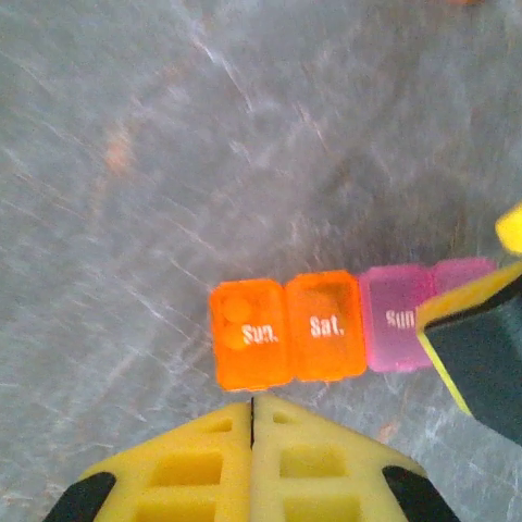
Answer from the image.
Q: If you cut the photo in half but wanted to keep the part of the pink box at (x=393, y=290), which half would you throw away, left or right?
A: left
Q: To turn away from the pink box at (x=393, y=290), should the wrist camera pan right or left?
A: left
